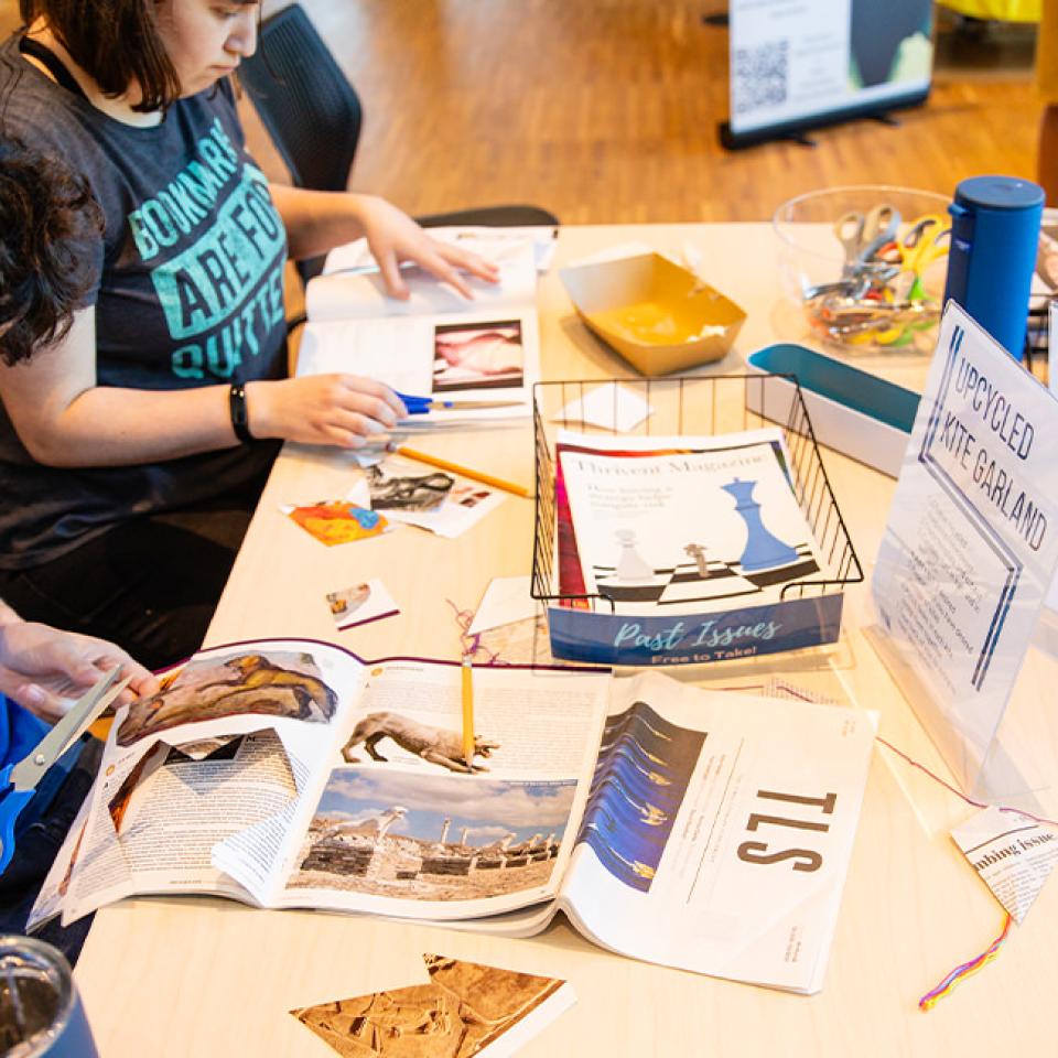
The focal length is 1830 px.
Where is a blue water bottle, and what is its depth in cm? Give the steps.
Position in the image: (995, 254)
Opposite edges: (993, 176), (1000, 344)
Apparent size = √((1000 − 993)² + (344 − 176)²) = 168 px
Physical size ≈ 15.9 cm
Distance from the camera = focal length × physical size ÷ apparent size = 1830 × 15.9 ÷ 168 = 173.2 cm
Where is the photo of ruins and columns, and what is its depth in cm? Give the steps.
Position in the image: (432, 834)
Opposite edges: (304, 843), (564, 830)
Apparent size = √((564 − 304)² + (843 − 830)²) = 260 px
Physical size ≈ 19.8 cm
Distance from the camera = focal length × physical size ÷ apparent size = 1830 × 19.8 ÷ 260 = 139.4 cm
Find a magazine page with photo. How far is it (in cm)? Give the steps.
Position in the image: (452, 801)
Opposite edges: (283, 904), (607, 686)
Apparent size = √((607 − 283)² + (904 − 686)²) = 391 px
Physical size ≈ 30.4 cm
Distance from the camera = focal length × physical size ÷ apparent size = 1830 × 30.4 ÷ 391 = 142.3 cm
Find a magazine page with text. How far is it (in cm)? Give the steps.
Position in the image: (719, 831)
Opposite edges: (666, 963), (774, 699)
Apparent size = √((774 − 666)² + (963 − 699)²) = 285 px
Physical size ≈ 21.5 cm
Distance from the camera = focal length × physical size ÷ apparent size = 1830 × 21.5 ÷ 285 = 138.1 cm
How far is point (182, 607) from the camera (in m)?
1.988
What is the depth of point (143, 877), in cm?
137.0
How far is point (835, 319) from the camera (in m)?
1.969
